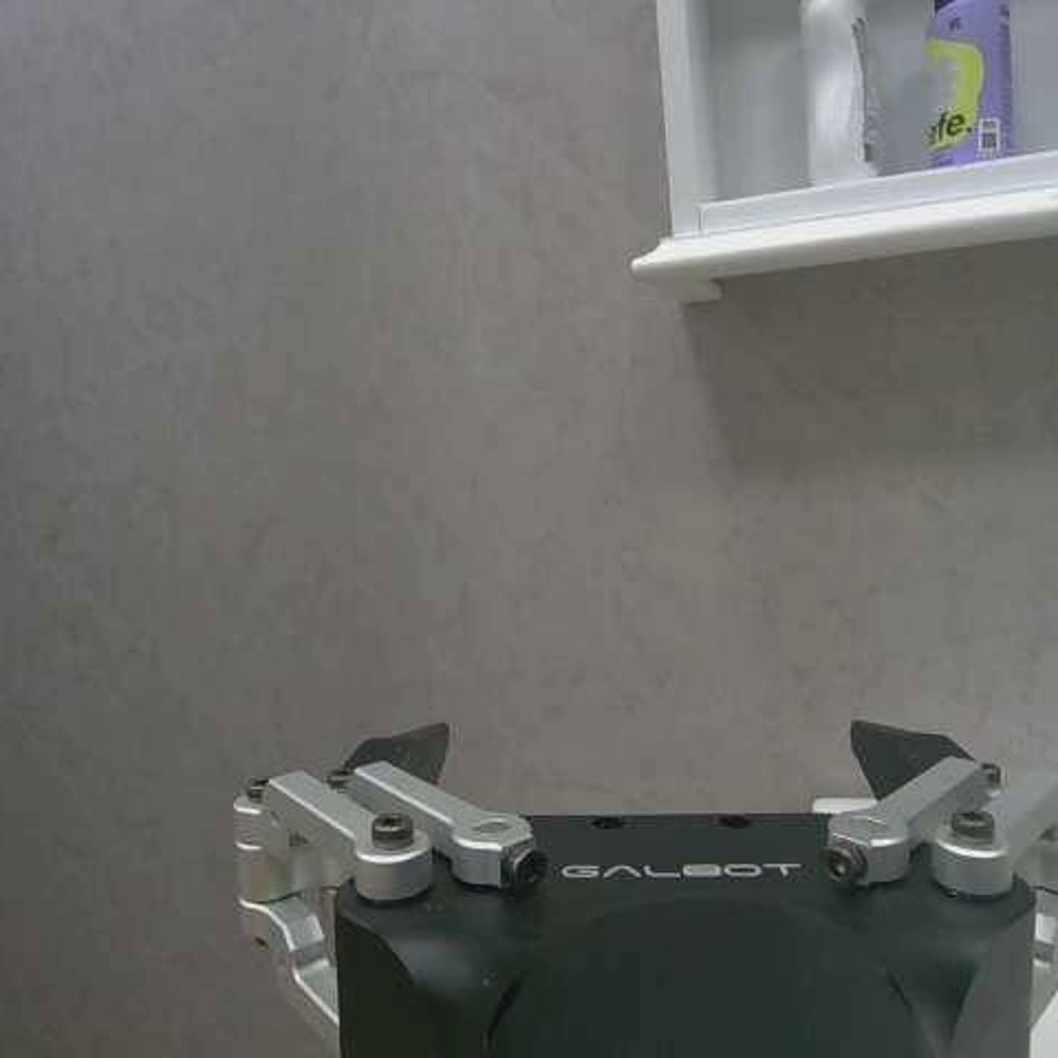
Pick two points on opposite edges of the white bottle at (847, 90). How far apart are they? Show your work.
True size ≈ 3.5 cm
Edge pixels: (809, 92), (871, 89)
Size in the image = √((871 − 809)² + (92 − 89)²) = 62 px
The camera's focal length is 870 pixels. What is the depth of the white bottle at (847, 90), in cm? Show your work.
Depth = focal length × true size ÷ size in the image = 870 × 3.5 ÷ 62 = 49.1 cm
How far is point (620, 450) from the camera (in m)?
0.643
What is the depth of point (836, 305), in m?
0.584
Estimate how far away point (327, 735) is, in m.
0.765
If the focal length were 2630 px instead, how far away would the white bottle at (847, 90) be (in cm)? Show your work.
Depth = focal length × true size ÷ size in the image = 2630 × 3.5 ÷ 62 = 148.5 cm
